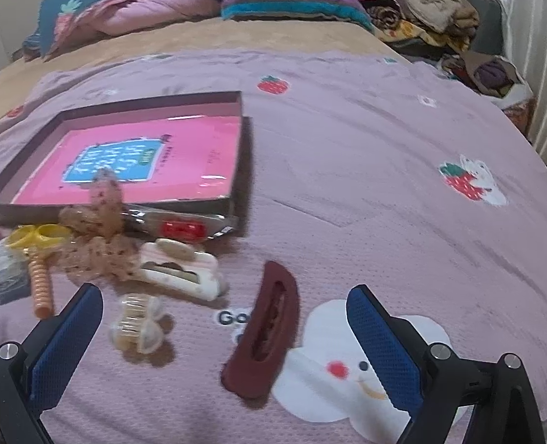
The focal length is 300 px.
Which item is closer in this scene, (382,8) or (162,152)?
(162,152)

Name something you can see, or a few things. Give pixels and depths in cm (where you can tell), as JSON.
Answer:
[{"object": "dotted gauze bow", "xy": [97, 220], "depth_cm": 20.8}, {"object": "maroon hair clip", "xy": [267, 343], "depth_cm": 18.4}, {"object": "curtain", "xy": [546, 30]}, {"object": "cream hair clip", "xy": [179, 269], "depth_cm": 21.1}, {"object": "red clip", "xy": [183, 230], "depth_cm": 22.1}, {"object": "yellow ring toy", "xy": [39, 235]}]

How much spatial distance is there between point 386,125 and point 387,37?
1317mm

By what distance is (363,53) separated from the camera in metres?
0.684

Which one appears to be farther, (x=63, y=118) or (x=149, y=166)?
(x=63, y=118)

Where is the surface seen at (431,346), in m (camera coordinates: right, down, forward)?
(0.048, 0.037, 0.075)

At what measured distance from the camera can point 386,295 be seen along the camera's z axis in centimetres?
21.6

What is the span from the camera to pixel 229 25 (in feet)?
3.096

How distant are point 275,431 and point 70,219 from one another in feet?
0.768

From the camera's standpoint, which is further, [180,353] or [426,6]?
[426,6]

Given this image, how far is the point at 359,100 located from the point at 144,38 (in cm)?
91.2

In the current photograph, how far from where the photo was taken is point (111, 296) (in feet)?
0.675

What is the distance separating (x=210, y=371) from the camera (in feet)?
0.582

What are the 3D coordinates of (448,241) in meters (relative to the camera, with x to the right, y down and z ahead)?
(0.167, 0.020, 0.251)

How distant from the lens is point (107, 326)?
0.619 ft

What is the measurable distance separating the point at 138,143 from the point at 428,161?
0.372m

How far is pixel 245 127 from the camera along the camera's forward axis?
1.250 feet

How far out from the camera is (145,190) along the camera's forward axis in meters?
0.293
